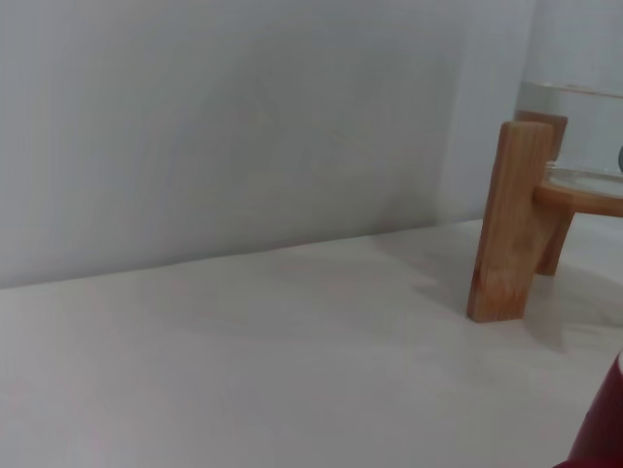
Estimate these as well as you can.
> Quick one: point [171, 437] or point [565, 210], which is farther out from the camera? Tell me briefly.
Farther: point [565, 210]
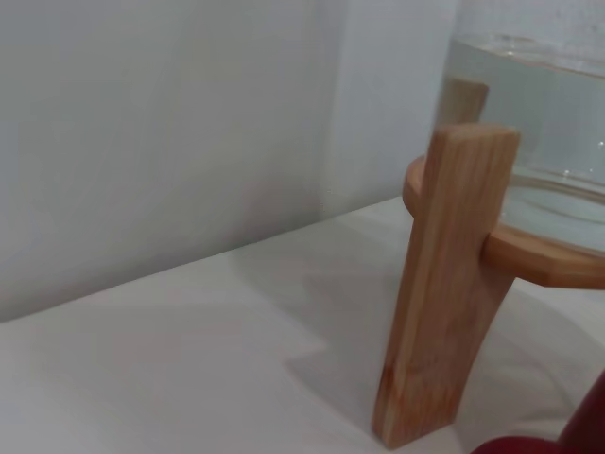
> Quick one: point [41, 286] or point [289, 102], which is farther out from the camera? Tell me briefly.
Farther: point [289, 102]
